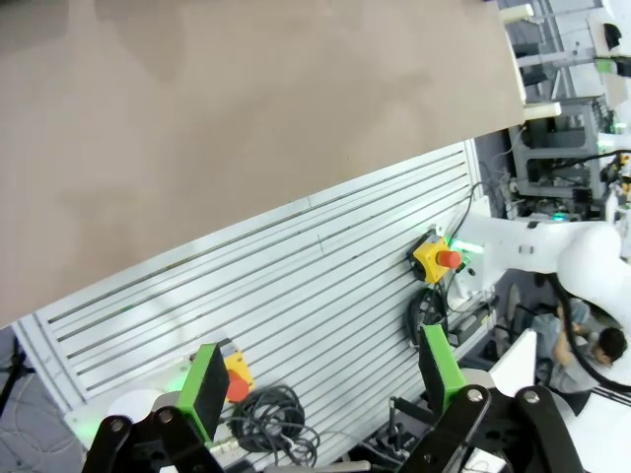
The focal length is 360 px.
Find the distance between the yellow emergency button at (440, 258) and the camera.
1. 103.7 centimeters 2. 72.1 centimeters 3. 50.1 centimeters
2
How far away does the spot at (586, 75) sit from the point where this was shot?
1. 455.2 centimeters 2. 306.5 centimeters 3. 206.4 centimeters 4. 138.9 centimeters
2
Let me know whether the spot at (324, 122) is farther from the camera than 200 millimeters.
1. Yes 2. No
1
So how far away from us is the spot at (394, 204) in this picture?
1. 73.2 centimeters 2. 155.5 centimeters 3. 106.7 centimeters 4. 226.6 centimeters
1
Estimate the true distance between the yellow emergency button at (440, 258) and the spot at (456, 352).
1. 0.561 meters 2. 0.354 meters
2
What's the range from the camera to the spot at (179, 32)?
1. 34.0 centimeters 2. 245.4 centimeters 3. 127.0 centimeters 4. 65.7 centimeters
1
